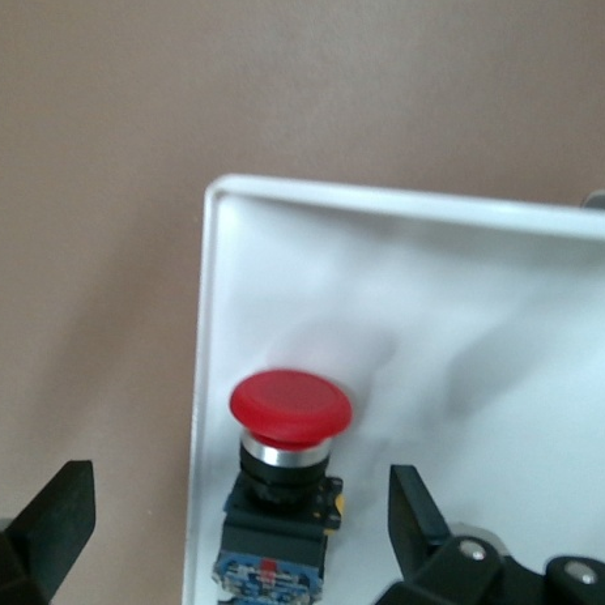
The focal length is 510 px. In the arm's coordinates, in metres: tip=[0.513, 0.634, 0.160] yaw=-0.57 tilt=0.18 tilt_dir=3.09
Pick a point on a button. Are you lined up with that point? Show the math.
Button: pixel (289, 407)
Going straight down, the gripper lands at: (245, 477)
Gap right in the image ≈ 0.014 m
Gap up in the image ≈ 0.024 m
Image right, in the arm's axes = (cos(yaw), sin(yaw)) = (cos(-0.57), sin(-0.57)) = (0.842, -0.540)
Image up, in the arm's axes = (-sin(yaw), cos(yaw)) = (0.540, 0.842)
Move = gap right × image right + gap up × image up = 0.014 × (0.842, -0.540) + 0.024 × (0.540, 0.842) = (0.025, 0.013) m
New position = tip + move = (0.513, 0.634) + (0.025, 0.013) = (0.538, 0.647) m
Length of the move = √(0.025² + 0.013²) = 0.028 m
Lined up (within 0.02 m)? 0.028 ≥ 0.02, so no
